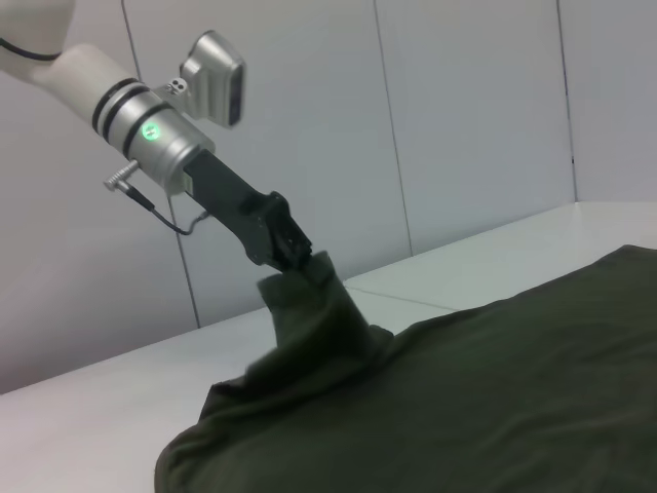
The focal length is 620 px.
What distance is pixel x=342, y=84 from the camera at?
=> approx. 98.2 cm
What distance is the pale panelled wall seen at x=461, y=123 from the camera at?
=> approx. 110.8 cm
What distance is pixel x=638, y=142 from the camera at?
=> approx. 111.8 cm
What distance is pixel x=29, y=333 from the camera at?
=> approx. 79.6 cm
What distance is pixel x=529, y=111 from the camera at?
=> approx. 118.1 cm
What distance is pixel x=526, y=24 from the camera at?
=> approx. 114.9 cm
Say the depth of pixel x=33, y=250.
=> approx. 78.9 cm
